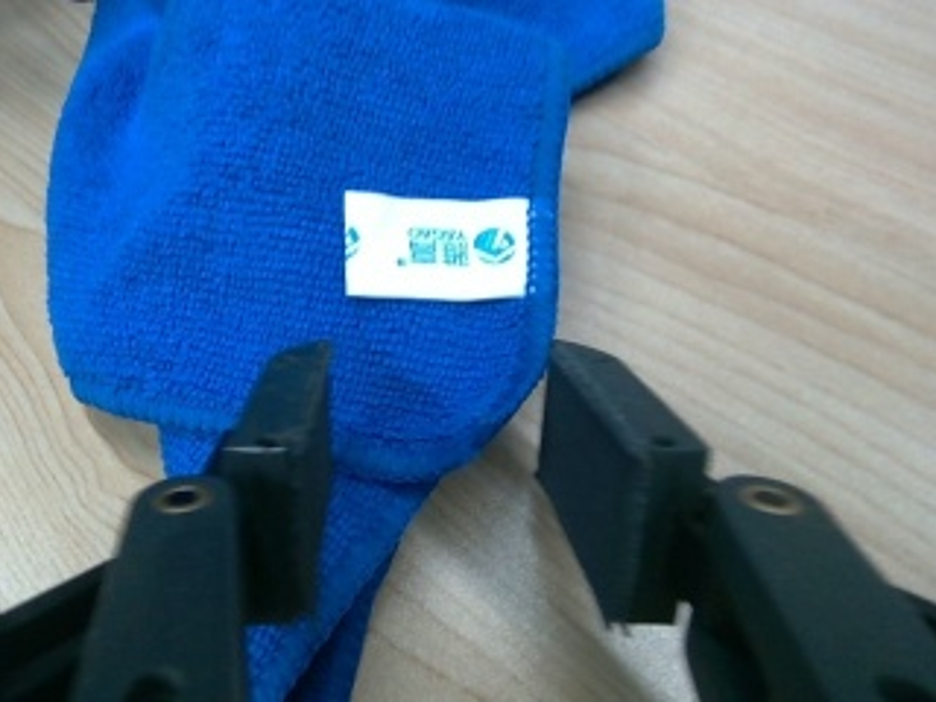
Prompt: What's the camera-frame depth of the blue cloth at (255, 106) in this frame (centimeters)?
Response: 13.1 centimeters

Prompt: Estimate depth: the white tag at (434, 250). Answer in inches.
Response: 5.0 inches

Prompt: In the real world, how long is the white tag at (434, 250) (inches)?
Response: 1.4 inches

